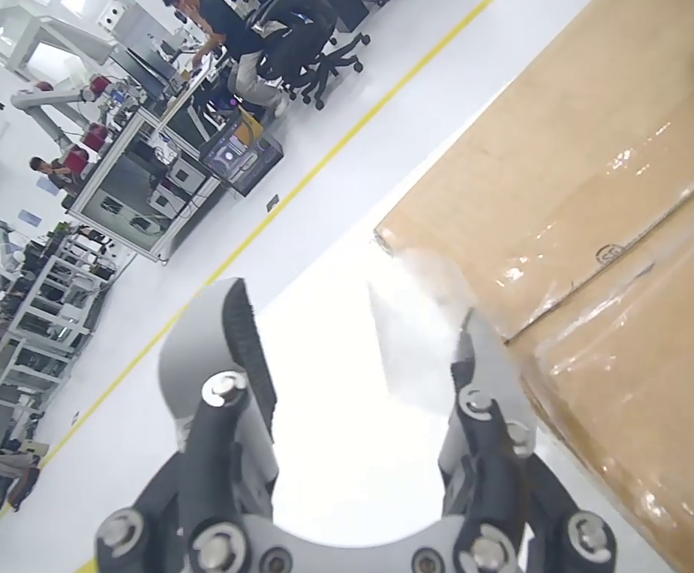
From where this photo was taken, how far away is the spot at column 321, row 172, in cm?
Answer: 223.8 centimetres
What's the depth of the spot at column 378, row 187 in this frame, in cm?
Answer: 174.1 centimetres
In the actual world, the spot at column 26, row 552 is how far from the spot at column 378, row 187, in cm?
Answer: 368.8 centimetres
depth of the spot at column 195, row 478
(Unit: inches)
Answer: 2.6 inches
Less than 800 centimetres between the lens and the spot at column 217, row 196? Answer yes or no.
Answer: yes
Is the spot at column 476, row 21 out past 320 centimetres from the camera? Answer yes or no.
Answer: no
